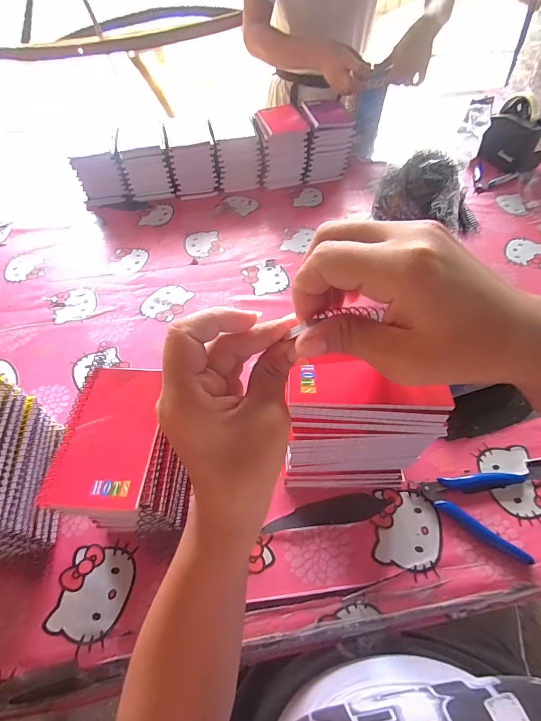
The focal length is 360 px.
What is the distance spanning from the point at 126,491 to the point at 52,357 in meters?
0.330

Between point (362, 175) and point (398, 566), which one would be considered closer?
point (398, 566)

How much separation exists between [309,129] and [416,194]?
0.291 metres

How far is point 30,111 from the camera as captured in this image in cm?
149.2

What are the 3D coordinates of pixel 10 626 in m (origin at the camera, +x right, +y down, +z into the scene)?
(-0.241, 0.247, 0.334)

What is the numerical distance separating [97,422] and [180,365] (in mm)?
190

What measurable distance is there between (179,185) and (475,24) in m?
1.605

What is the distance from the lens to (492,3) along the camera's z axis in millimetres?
1421

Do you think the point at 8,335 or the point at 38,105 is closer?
the point at 8,335

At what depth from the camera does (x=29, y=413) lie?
1.196 feet

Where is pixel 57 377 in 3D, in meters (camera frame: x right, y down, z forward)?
(-0.297, 0.024, 0.502)

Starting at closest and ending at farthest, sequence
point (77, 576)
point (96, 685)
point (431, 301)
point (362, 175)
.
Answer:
point (431, 301) → point (96, 685) → point (77, 576) → point (362, 175)

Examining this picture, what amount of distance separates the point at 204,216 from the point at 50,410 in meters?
0.465

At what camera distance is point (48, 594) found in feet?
1.140

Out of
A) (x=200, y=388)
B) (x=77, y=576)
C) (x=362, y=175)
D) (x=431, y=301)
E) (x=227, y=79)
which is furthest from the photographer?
(x=227, y=79)

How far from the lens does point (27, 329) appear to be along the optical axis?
1.848 ft

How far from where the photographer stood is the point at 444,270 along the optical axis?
0.145 m

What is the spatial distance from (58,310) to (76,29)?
1343mm

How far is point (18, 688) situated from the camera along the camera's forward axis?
0.309 metres

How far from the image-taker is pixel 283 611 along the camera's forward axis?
0.337 m

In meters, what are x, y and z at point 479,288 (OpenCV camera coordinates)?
(0.089, -0.031, 0.153)

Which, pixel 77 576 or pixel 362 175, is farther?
pixel 362 175

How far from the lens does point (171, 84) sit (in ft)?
4.590
